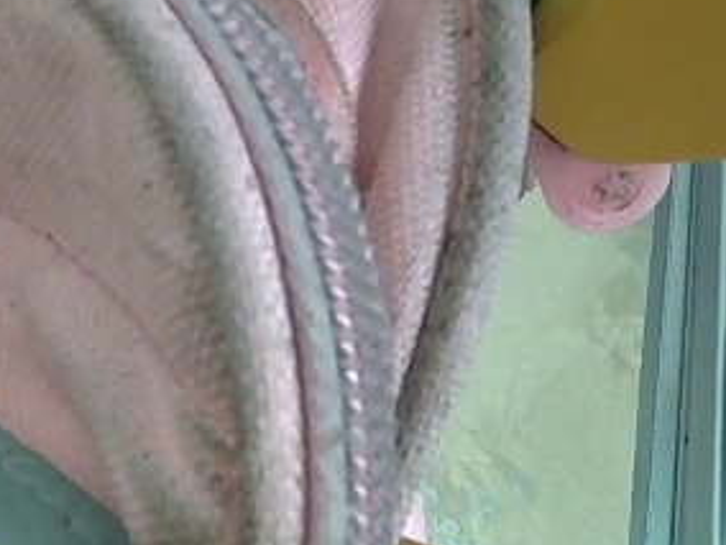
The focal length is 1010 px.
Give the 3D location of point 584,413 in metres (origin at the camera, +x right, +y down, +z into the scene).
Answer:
(0.076, 0.049, 0.364)

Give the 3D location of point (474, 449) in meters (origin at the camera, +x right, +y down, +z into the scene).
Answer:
(0.035, 0.056, 0.332)

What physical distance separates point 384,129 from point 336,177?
0.01m

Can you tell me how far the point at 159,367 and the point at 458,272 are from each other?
0.075ft

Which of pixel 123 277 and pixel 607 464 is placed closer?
pixel 123 277

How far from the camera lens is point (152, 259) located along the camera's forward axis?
0.235ft

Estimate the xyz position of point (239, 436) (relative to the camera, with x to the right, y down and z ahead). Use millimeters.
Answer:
(-8, 10, 64)

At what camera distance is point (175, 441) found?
0.07 metres

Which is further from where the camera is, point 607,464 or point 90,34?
point 607,464

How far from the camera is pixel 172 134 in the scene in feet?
0.23

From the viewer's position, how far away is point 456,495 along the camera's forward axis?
0.32 meters

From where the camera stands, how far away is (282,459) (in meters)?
0.06

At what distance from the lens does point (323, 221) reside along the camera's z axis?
0.07 meters

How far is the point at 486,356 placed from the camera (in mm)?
356

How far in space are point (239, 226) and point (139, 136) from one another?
0.01 m

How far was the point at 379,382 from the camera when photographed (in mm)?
67

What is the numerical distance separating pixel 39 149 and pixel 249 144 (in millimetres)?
25

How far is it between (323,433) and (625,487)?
1.021 ft

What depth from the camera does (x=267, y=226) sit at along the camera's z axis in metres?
0.07

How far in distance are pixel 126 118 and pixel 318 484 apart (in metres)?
0.03
